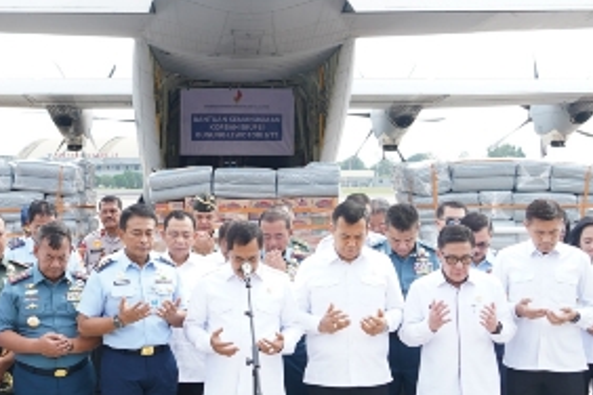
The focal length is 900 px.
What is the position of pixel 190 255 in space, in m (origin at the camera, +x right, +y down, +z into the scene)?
(-0.64, 0.34, 5.38)

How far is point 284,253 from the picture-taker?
5701 millimetres

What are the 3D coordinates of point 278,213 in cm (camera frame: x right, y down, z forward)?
(-11, 10, 553)

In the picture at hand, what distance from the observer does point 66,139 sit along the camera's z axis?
20.2m

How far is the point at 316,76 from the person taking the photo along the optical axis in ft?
34.0

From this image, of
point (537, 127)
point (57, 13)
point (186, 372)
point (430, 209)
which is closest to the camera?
point (186, 372)

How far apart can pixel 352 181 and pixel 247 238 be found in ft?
122

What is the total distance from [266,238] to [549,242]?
1.71 metres

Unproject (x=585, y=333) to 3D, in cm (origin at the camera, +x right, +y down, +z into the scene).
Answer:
(159, 74, 495)

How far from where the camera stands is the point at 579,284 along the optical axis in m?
4.72

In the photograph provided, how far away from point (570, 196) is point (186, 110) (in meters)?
4.72

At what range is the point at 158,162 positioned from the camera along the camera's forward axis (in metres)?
10.8

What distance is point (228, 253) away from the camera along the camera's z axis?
15.3 feet

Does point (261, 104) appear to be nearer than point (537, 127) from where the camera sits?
Yes

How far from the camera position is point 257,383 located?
3.89 m

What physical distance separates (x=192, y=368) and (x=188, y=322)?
0.51 m

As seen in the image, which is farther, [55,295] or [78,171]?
[78,171]

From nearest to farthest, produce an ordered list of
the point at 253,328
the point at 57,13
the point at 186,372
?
the point at 253,328, the point at 186,372, the point at 57,13

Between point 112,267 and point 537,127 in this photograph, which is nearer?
point 112,267

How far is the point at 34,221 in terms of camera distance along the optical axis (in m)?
6.44

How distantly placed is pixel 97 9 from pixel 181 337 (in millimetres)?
4067

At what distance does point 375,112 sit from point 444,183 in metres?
11.1

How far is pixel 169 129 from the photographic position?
11159 mm
